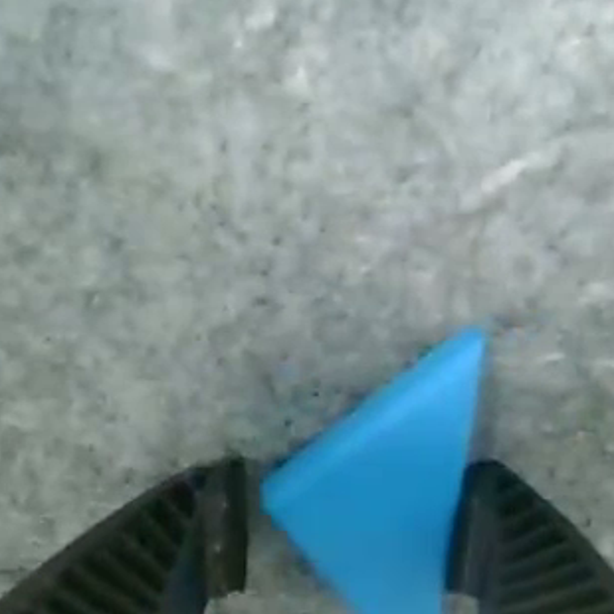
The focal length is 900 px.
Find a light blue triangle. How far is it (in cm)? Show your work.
Pixel: (363, 498)
Edges: (272, 474), (456, 504)
Apparent span = √((456 - 272)² + (504 - 474)²) = 186 px
Actual span ≈ 2.4 cm
Distance = focal length × actual span / apparent span = 900 × 2.4 / 186 = 11.6 cm
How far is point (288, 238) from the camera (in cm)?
11.6
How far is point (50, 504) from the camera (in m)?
0.128
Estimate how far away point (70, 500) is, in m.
0.128
